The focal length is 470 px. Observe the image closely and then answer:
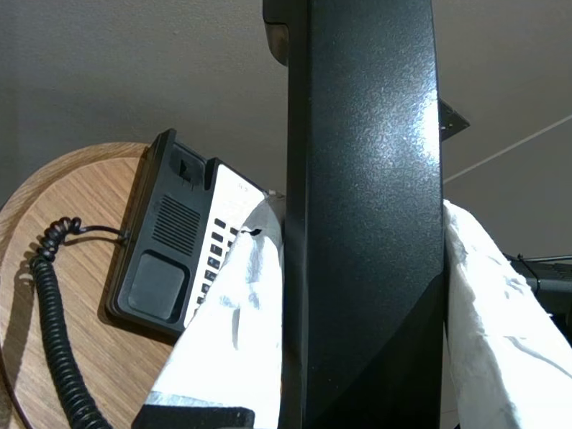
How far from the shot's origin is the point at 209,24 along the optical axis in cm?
51.1

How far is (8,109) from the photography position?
21.58 inches

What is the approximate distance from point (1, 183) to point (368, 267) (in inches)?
27.75

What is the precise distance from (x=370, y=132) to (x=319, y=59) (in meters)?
0.020

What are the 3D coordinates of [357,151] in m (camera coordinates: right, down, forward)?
(0.016, -0.014, 0.103)

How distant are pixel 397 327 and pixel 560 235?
99.4cm

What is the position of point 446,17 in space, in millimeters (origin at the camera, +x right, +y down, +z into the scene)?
(209, -254, 601)

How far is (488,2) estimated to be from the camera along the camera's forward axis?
23.11 inches

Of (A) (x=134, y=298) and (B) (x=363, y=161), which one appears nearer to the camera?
(B) (x=363, y=161)

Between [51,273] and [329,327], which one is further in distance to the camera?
[51,273]

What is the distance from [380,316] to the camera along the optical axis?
9.5 centimetres

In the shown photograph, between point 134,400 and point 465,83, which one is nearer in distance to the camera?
point 134,400

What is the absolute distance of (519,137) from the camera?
978 millimetres

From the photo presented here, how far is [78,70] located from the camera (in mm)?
523

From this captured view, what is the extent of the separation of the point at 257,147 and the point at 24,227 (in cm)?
40.7

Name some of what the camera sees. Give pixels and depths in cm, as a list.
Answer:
- phone handset (362, 222): 9.9 cm

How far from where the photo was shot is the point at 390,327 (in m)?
0.095

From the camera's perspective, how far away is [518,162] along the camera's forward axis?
3.299 feet
